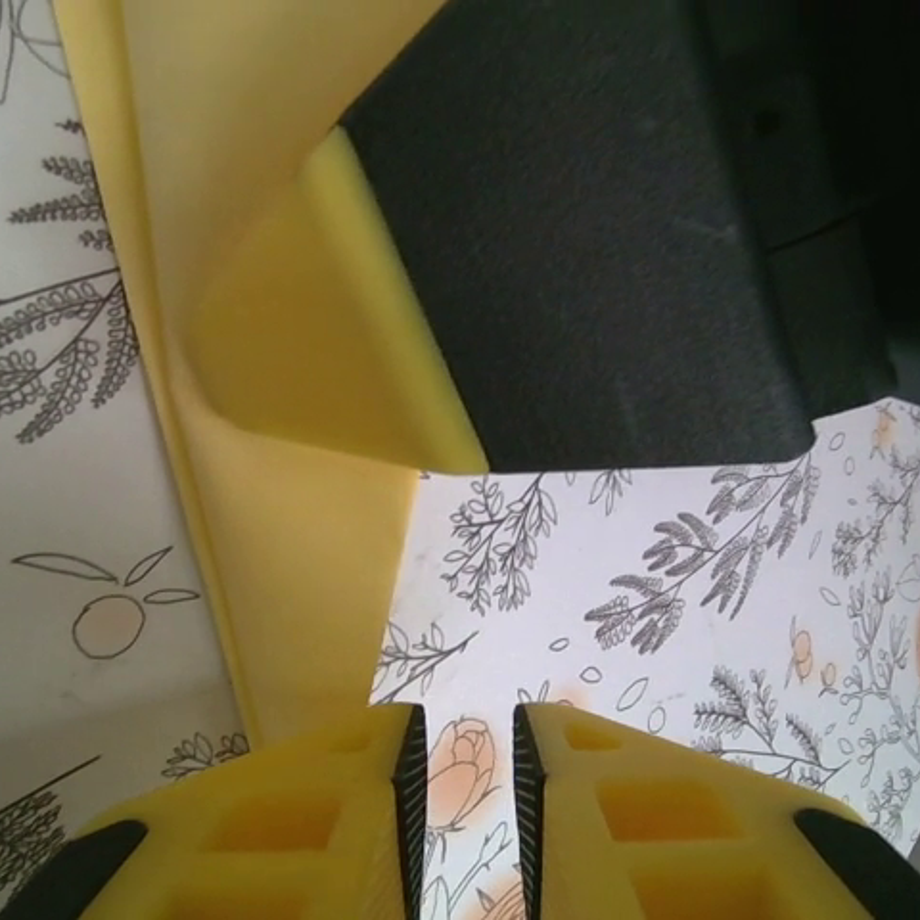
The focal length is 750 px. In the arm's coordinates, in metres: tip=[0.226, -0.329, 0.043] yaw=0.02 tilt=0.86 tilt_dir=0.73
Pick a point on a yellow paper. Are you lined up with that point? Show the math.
Yellow paper: at (206, 125)
Where the gripper would land if lowered vertically: (357, 697)
Gap right in the picture ≈ -0.026 m
Gap up in the picture ≈ 0.080 m
Picture right, in the arm's axes = (cos(yaw), sin(yaw)) = (cos(0.02), sin(0.02)) = (1.000, 0.020)
Picture up, in the arm's axes = (-sin(yaw), cos(yaw)) = (-0.020, 1.000)
Move = gap right * picture right + gap up * picture up = -0.026 * (1.000, 0.020) + 0.080 * (-0.020, 1.000) = (-0.028, 0.079) m
New position = tip + move = (0.226, -0.329) + (-0.028, 0.079) = (0.198, -0.250) m
Distance to move = sqrt((-0.028)^2 + 0.079^2) = 0.084 m
Lined up (within 0.02 m)? 0.084 >= 0.02, so no
